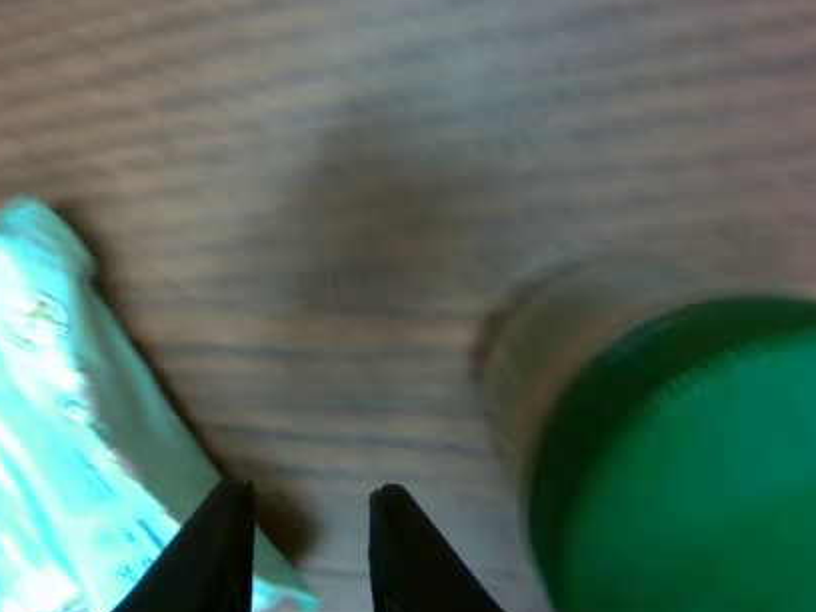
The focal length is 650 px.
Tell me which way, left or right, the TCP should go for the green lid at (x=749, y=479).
right

